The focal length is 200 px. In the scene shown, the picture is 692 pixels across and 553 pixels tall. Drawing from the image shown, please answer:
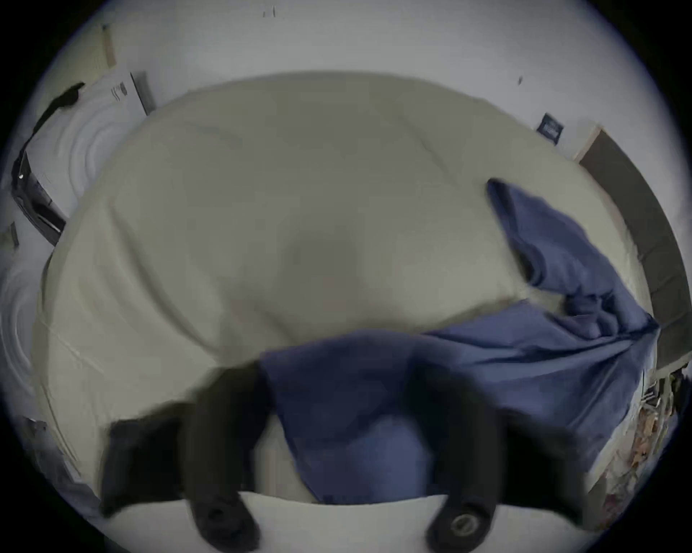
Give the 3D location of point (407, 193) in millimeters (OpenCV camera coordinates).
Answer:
(52, -72, 161)

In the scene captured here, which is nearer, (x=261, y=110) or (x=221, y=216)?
(x=221, y=216)

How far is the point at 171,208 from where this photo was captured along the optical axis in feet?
0.484

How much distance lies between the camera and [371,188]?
160 millimetres

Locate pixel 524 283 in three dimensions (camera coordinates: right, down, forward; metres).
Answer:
(0.149, 0.005, 0.129)

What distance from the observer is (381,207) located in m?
0.152

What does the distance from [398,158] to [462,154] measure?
4.25 inches

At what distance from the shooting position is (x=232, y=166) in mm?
173

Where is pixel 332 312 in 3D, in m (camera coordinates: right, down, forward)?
(-0.008, 0.020, 0.117)

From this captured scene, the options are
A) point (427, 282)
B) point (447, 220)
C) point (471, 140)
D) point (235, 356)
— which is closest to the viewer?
point (235, 356)

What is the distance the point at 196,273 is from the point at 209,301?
2.7 centimetres

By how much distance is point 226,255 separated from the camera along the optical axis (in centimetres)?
12.8

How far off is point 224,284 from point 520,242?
0.789 ft

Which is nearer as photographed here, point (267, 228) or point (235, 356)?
point (235, 356)

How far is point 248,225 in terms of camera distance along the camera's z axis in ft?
0.457

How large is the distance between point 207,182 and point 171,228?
60 millimetres

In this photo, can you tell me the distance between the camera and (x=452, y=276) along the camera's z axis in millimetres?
130

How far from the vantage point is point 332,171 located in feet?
0.552

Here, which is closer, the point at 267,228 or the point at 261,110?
the point at 267,228

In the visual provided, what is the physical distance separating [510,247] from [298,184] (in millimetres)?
192

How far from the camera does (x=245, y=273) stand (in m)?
0.123

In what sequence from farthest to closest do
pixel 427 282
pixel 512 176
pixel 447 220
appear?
pixel 512 176
pixel 447 220
pixel 427 282
